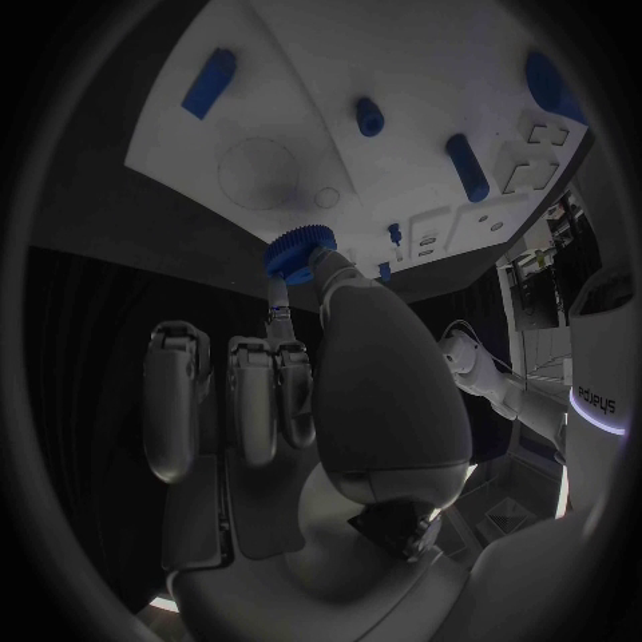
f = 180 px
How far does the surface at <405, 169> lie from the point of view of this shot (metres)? 0.105
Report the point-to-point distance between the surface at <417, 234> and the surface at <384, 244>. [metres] 0.049
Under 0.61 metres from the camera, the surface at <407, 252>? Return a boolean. true
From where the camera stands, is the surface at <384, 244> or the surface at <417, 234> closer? surface at <417, 234>
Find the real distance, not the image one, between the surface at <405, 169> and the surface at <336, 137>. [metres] 0.059
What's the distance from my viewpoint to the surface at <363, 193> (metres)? 0.129
